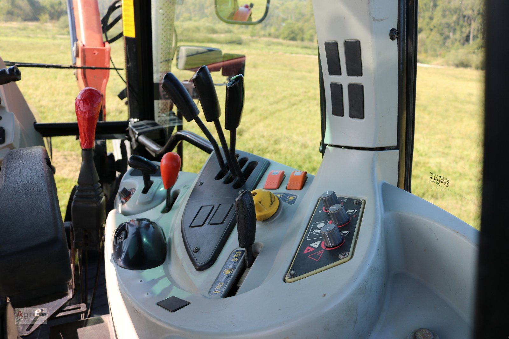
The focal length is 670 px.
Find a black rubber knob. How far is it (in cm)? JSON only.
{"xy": [246, 219], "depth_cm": 99.5}
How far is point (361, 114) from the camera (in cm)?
103.9
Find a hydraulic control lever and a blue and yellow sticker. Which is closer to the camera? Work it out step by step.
Hydraulic control lever: pixel (88, 177), depth ≈ 132.1 cm
Blue and yellow sticker: pixel (227, 273), depth ≈ 102.6 cm
Compare the depths: 102.6 < 132.1
Closer to the camera: blue and yellow sticker
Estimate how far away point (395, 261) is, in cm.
97.6
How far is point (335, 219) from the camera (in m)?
0.987
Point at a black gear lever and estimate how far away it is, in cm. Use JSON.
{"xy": [212, 108], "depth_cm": 108.2}
